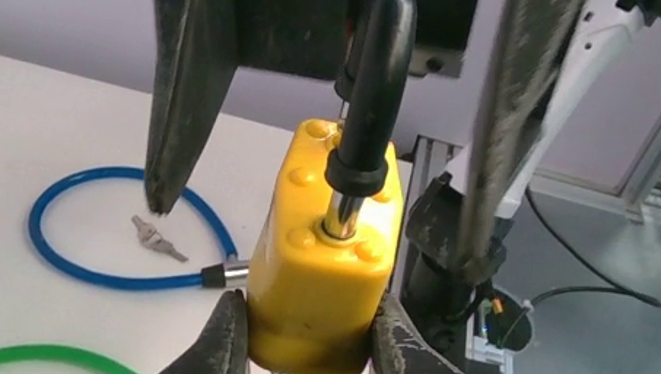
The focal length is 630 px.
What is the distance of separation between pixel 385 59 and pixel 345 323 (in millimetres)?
50

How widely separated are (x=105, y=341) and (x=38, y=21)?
56.1 cm

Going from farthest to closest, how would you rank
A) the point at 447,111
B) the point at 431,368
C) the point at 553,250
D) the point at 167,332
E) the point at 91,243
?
the point at 447,111 > the point at 553,250 > the point at 91,243 > the point at 167,332 > the point at 431,368

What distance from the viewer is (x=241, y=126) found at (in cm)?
84.6

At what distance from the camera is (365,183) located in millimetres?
104

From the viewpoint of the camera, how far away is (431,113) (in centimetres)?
87.5

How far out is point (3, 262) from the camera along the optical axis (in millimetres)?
596

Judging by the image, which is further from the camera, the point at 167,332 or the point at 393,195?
the point at 167,332

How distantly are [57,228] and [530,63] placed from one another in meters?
0.592

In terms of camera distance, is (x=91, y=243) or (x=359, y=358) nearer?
(x=359, y=358)

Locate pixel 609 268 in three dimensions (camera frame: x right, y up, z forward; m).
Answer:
(0.329, -0.096, 0.738)

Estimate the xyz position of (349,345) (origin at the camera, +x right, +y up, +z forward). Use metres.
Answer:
(0.004, -0.031, 0.122)

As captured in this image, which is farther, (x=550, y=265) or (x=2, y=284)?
(x=550, y=265)

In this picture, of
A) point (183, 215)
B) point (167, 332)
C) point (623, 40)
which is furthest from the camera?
point (183, 215)

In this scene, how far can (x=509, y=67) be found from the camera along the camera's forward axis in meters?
0.158

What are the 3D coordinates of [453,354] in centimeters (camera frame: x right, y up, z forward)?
(11.7, -16.0, 59.1)

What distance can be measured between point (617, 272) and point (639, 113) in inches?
8.43

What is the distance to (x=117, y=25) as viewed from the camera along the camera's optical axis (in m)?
0.884

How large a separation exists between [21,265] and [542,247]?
22.61 inches

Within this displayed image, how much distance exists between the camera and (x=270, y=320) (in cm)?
12.1

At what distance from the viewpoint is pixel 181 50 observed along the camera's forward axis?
0.547 ft

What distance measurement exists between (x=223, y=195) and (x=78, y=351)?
10.16 inches

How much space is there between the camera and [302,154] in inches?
4.92
